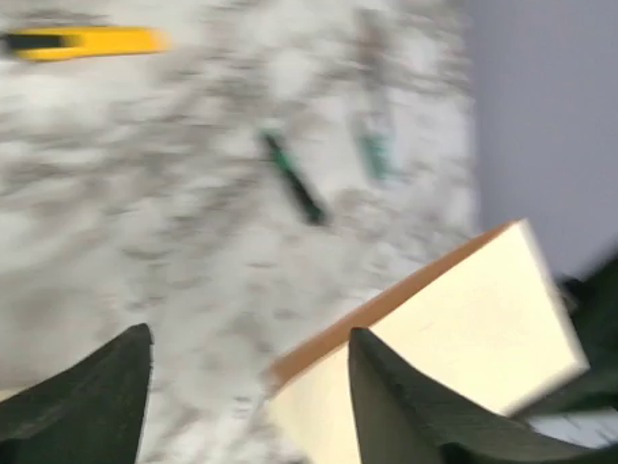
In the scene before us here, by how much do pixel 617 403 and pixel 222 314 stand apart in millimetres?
258

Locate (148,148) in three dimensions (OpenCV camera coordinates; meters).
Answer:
(-0.104, -0.054, 0.342)

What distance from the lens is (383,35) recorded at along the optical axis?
570mm

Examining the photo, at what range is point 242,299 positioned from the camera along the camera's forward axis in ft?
1.370

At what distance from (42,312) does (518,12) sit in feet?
2.279

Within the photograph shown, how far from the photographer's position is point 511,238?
0.601 feet

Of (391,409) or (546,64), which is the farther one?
(546,64)

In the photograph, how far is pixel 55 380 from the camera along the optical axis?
0.096 m

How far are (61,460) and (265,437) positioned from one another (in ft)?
1.294

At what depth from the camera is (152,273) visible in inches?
13.65

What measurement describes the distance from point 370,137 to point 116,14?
0.984 feet

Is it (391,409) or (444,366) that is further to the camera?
(444,366)

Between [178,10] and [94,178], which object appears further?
[178,10]

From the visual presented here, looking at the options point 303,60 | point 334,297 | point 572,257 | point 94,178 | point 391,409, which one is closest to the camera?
point 391,409

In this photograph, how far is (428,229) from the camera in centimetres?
68.5

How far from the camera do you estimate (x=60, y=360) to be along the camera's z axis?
0.296 metres

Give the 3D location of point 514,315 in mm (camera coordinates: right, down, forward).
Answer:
(74, 31, 196)

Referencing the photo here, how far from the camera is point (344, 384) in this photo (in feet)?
0.596

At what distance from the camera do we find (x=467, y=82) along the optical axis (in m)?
0.762

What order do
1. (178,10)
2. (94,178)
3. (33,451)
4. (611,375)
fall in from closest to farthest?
(33,451)
(611,375)
(94,178)
(178,10)

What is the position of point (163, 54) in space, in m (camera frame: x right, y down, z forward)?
(-0.095, -0.115, 0.349)

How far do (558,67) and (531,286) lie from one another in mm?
625

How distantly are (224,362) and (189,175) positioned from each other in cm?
14.6
